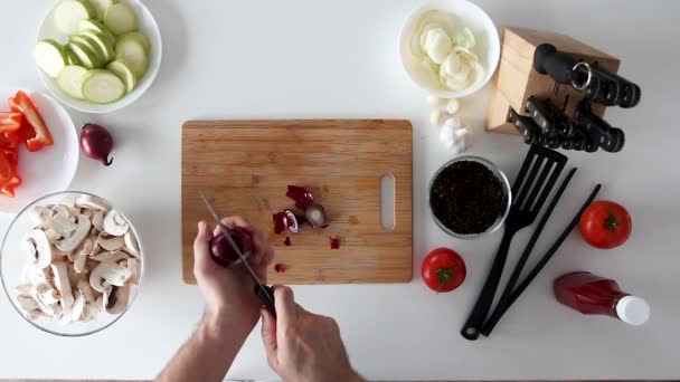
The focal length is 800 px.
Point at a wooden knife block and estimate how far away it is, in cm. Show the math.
Position in the image: (531, 80)
Edges: (490, 97), (594, 48)
Span in the image = √((594 − 490)² + (97 − 48)²) = 115 px
True span ≈ 16.7 cm
Depth = focal length × true span ÷ span in the image = 800 × 16.7 ÷ 115 = 116.2 cm
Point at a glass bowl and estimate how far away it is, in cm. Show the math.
Position in the image: (500, 179)
Edges: (457, 238), (488, 160)
Span in the image = √((488 − 457)² + (238 − 160)²) = 84 px
True span ≈ 13.0 cm
Depth = focal length × true span ÷ span in the image = 800 × 13.0 ÷ 84 = 123.8 cm
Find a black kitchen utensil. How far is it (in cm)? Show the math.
Position in the image: (517, 219)
Edges: (465, 337), (548, 150)
Span in the image = √((548 − 465)² + (337 − 150)²) = 205 px
True span ≈ 32.7 cm
Depth = focal length × true span ÷ span in the image = 800 × 32.7 ÷ 205 = 127.6 cm
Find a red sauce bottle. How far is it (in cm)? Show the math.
Position in the image: (600, 297)
Edges: (555, 282), (649, 314)
Span in the image = √((649 − 555)² + (314 − 282)²) = 99 px
True span ≈ 15.1 cm
Depth = focal length × true span ÷ span in the image = 800 × 15.1 ÷ 99 = 122.0 cm
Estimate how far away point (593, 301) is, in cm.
120.8
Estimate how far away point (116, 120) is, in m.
1.29
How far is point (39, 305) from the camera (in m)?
1.23
